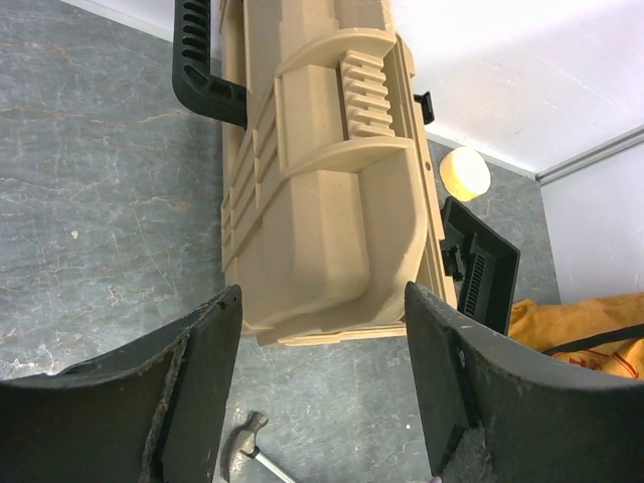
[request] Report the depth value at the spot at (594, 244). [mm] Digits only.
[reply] 893
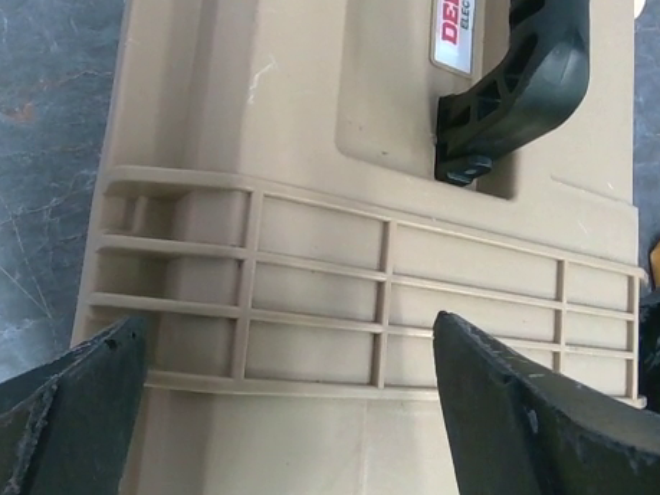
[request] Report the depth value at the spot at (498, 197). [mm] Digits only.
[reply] 212
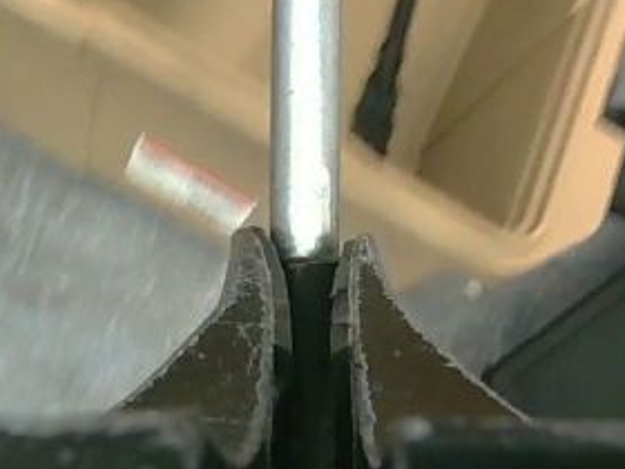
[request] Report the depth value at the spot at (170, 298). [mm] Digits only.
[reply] 417
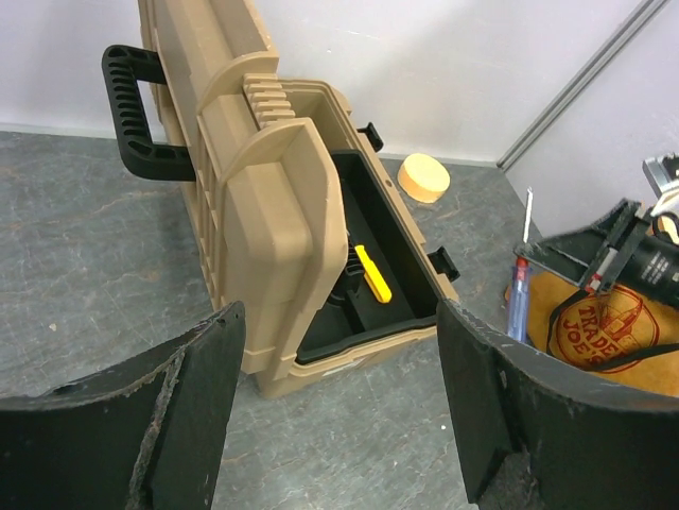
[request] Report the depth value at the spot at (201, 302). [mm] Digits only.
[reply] 581
